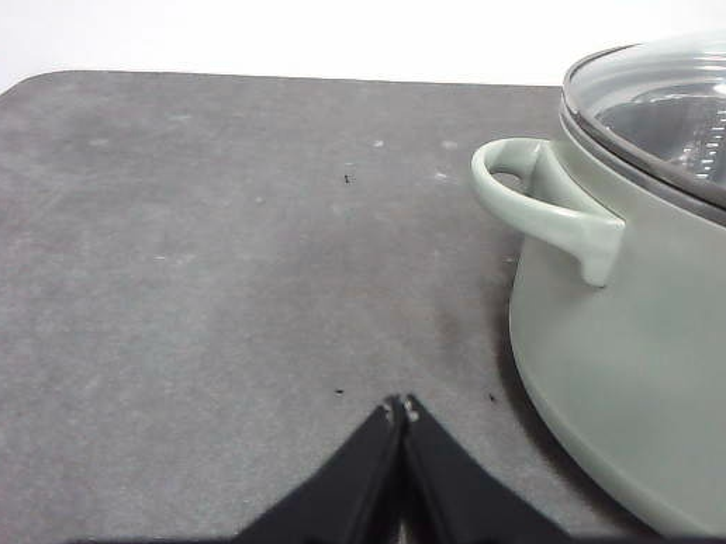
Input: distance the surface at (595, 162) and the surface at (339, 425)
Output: 6.3 inches
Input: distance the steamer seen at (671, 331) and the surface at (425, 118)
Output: 19.1 inches
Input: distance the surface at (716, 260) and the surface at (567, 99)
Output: 3.8 inches
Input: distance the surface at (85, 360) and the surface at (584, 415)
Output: 9.4 inches
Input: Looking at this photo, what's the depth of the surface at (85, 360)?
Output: 12.8 inches
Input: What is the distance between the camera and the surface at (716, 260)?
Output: 6.8 inches
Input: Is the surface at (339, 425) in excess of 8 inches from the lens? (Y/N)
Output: Y
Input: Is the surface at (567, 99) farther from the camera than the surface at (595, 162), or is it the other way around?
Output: the surface at (567, 99)
